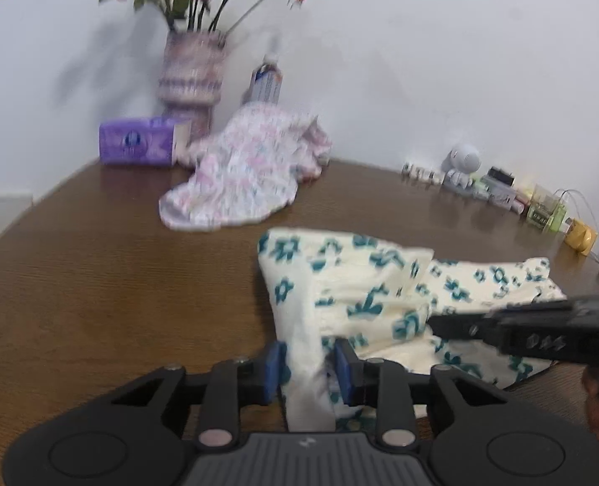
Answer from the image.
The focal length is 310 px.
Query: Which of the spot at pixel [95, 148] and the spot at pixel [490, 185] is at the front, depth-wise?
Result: The spot at pixel [95, 148]
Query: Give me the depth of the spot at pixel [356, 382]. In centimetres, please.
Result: 9.7 cm
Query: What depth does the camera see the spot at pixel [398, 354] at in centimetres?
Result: 16.6 cm
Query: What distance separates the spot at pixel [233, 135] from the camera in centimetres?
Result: 45.4 cm
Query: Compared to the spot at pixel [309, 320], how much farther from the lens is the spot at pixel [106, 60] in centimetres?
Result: 37.4 cm
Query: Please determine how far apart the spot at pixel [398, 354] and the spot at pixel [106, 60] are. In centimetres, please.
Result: 79.6 cm
